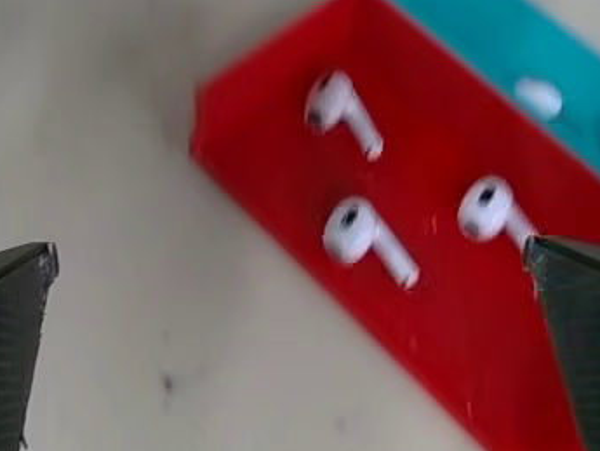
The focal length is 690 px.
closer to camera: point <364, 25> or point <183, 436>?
Point <183, 436>

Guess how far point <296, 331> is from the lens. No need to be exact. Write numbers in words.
Two hundred eighteen millimetres

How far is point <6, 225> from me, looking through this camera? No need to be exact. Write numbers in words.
Two hundred seventeen millimetres

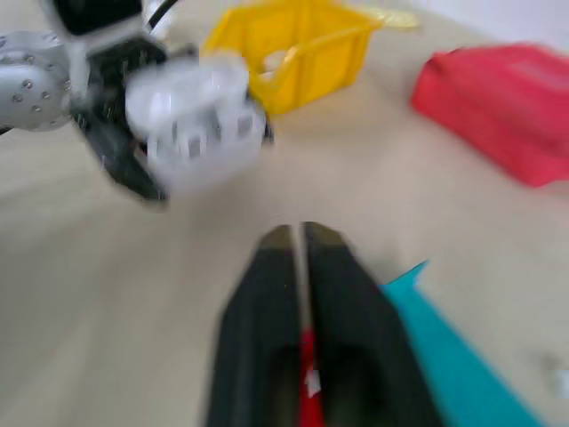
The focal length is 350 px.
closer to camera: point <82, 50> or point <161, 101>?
Point <161, 101>

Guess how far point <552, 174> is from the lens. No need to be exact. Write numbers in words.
Three hundred forty-eight millimetres

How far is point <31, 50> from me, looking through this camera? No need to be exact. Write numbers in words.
Two hundred forty-two millimetres

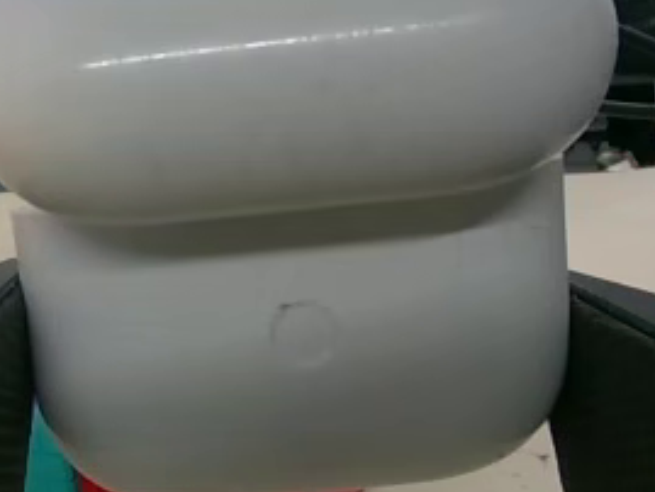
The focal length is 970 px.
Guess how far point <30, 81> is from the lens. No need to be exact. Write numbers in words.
Seventy-four millimetres

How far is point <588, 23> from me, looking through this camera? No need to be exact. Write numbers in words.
Seventy-nine millimetres

